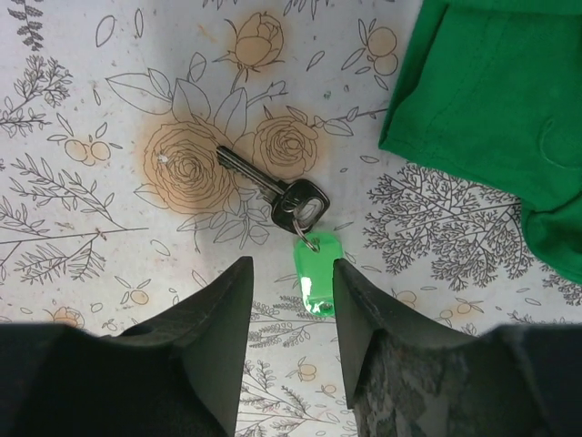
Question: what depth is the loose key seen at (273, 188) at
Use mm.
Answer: 151 millimetres.

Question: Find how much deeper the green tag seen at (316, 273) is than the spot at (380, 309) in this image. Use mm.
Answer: The green tag seen at (316, 273) is 72 millimetres farther back.

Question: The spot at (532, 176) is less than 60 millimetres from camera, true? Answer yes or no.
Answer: no

